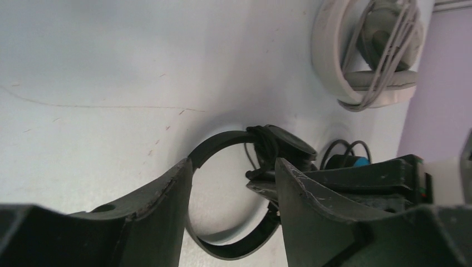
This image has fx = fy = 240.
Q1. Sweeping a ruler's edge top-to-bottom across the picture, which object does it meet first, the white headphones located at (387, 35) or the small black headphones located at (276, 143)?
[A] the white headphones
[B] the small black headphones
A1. A

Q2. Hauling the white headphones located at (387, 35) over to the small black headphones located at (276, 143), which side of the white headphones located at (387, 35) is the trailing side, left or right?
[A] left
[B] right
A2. B

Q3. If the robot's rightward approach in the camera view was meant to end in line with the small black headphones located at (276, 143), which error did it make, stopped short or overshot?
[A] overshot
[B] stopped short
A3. B

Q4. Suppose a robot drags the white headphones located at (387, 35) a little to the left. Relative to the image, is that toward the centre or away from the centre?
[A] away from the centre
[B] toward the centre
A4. B

